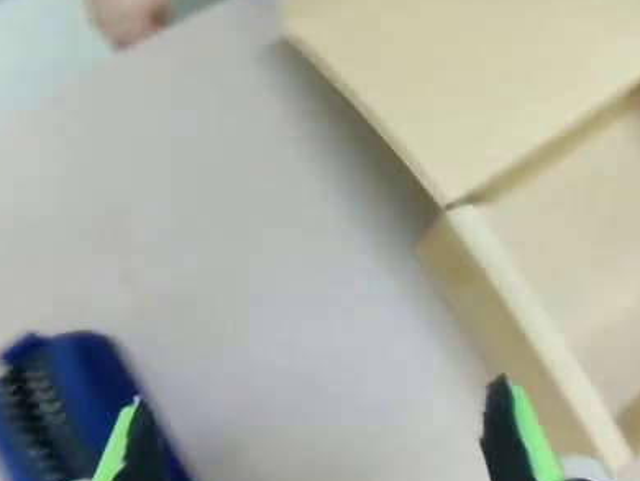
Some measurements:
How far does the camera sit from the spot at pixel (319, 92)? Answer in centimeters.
The camera sees the spot at pixel (319, 92) at a depth of 43.6 centimeters.

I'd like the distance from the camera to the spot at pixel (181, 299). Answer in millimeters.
In camera coordinates, the spot at pixel (181, 299) has a depth of 386 millimeters.

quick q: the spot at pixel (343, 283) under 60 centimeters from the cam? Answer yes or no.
Yes

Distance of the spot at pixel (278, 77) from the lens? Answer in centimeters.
Seen from the camera, the spot at pixel (278, 77) lies at a depth of 43.8 centimeters.

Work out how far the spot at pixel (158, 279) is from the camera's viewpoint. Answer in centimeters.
The camera is separated from the spot at pixel (158, 279) by 38.9 centimeters.

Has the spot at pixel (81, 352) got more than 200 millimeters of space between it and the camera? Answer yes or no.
Yes

